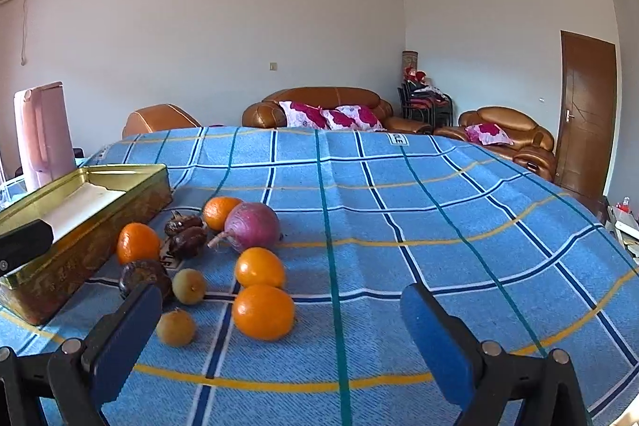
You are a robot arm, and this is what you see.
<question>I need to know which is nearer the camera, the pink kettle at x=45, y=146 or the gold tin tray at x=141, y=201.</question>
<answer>The gold tin tray</answer>
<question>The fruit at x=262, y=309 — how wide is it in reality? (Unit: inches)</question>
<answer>1.5 in</answer>
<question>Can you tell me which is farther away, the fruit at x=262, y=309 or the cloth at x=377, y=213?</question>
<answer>The cloth</answer>
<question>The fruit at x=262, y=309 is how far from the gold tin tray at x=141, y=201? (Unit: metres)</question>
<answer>0.234 m</answer>
